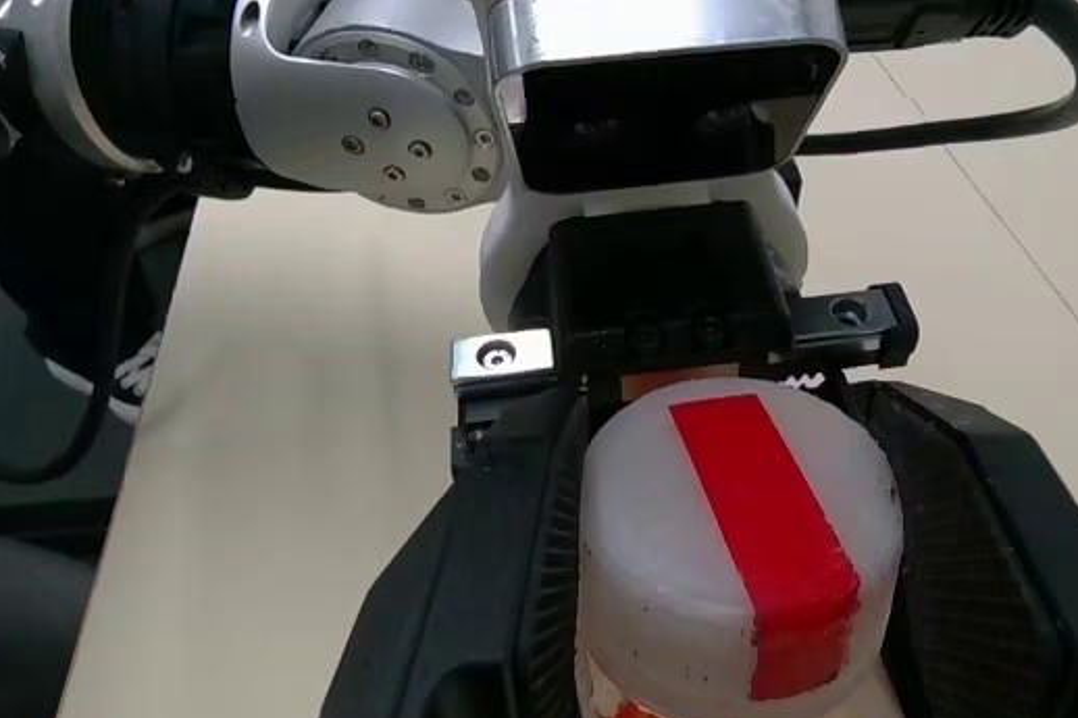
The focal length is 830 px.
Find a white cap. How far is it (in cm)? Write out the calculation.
Location: (743, 519)
Endpoints: (583, 556), (900, 556)
Size in the image = 900 − 583 = 317 px
True size ≈ 3.2 cm
Distance from the camera = focal length × true size ÷ size in the image = 830 × 3.2 ÷ 317 = 8.4 cm
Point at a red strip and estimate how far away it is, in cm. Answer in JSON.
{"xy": [798, 575], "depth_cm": 7.9}
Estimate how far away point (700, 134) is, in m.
0.11
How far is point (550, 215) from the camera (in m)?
0.14
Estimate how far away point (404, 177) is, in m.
0.22
